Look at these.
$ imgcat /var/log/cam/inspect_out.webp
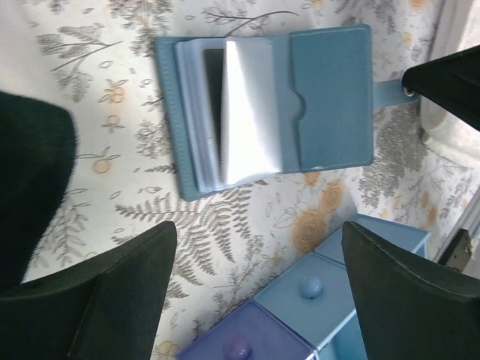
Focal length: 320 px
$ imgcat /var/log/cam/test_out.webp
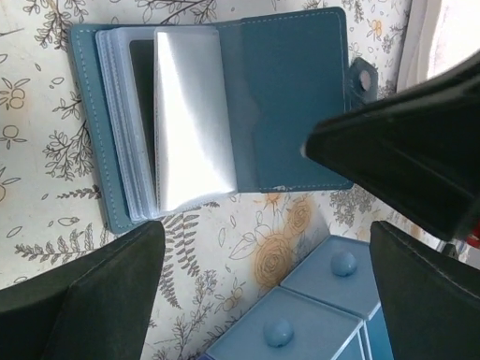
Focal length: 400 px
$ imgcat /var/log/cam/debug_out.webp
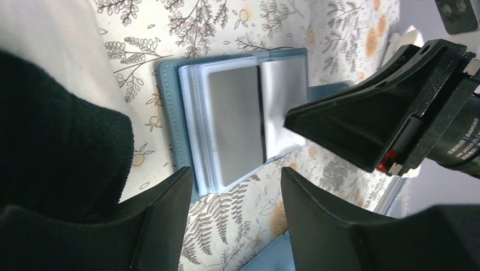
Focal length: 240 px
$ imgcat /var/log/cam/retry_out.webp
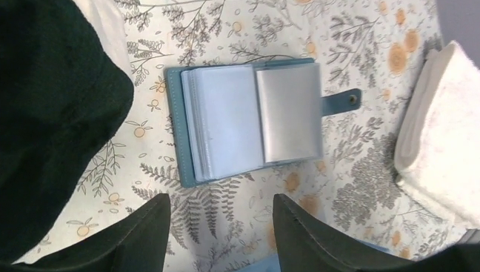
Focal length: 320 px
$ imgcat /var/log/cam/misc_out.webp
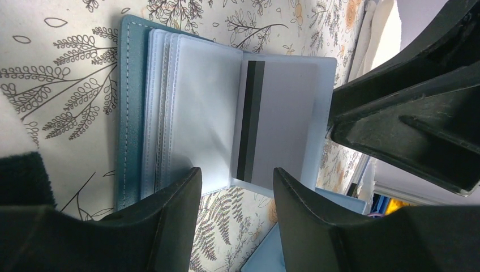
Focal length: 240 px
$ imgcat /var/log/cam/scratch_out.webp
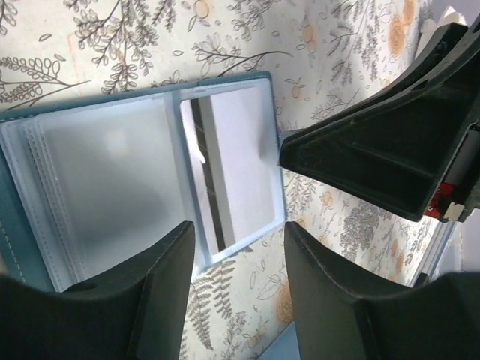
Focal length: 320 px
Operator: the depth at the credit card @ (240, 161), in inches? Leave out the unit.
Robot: 7.3
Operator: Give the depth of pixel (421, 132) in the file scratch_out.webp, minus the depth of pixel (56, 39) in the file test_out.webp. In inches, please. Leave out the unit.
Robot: -1.2
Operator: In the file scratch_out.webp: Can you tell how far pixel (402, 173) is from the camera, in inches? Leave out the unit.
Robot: 6.5
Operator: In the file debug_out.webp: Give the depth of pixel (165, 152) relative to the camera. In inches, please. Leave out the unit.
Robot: 6.6
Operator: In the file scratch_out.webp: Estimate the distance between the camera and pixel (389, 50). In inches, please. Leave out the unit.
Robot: 12.7
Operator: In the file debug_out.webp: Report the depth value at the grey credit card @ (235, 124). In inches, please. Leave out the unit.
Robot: 7.5
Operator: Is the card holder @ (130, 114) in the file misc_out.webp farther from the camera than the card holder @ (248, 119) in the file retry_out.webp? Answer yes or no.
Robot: no
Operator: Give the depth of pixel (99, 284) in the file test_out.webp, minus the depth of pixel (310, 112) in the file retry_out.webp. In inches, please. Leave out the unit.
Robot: -8.9
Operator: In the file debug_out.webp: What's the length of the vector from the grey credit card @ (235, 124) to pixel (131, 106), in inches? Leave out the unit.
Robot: 3.0
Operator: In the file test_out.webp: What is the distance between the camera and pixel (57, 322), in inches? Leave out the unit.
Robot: 3.1
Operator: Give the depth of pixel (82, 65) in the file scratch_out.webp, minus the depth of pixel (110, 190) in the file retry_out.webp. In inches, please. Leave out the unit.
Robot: -4.5
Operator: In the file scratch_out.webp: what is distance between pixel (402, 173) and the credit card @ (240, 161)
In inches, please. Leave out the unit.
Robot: 3.4
